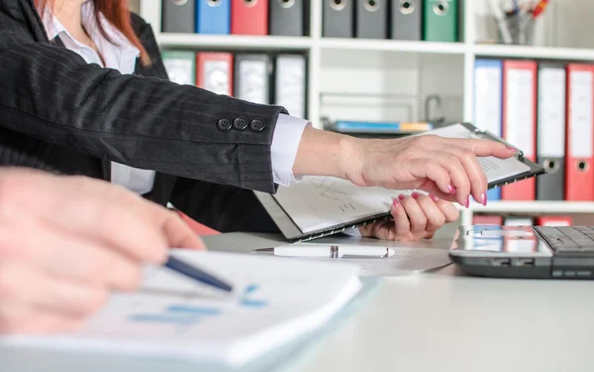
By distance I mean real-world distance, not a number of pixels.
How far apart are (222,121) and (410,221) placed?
1.09 ft

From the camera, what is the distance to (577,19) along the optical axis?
209 centimetres

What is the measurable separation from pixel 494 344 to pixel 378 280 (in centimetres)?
19

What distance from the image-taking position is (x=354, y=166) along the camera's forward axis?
71cm

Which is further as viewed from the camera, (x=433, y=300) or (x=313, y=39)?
(x=313, y=39)

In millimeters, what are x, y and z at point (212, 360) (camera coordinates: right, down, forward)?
(-36, 75, 279)

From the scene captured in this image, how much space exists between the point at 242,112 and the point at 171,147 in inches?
3.3

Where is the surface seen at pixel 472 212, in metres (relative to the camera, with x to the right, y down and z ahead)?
(0.50, 0.08, 1.84)

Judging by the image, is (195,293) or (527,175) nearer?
(195,293)

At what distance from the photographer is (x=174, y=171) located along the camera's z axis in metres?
0.70

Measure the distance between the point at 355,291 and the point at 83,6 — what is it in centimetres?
95

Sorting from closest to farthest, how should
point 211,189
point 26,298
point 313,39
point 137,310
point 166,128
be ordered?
point 26,298
point 137,310
point 166,128
point 211,189
point 313,39

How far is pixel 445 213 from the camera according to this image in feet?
2.93

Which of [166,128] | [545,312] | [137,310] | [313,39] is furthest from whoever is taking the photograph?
[313,39]

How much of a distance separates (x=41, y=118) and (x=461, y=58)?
1.36 metres

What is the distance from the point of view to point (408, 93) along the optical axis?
2113 millimetres

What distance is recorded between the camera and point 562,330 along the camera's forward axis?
39 cm

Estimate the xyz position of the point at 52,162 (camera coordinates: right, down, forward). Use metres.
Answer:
(-0.35, -0.03, 0.94)

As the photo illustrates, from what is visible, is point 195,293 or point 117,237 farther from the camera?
point 195,293

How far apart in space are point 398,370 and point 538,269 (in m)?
0.31

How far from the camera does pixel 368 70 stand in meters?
2.10

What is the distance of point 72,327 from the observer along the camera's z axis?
315 mm

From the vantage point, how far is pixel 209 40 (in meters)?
1.72
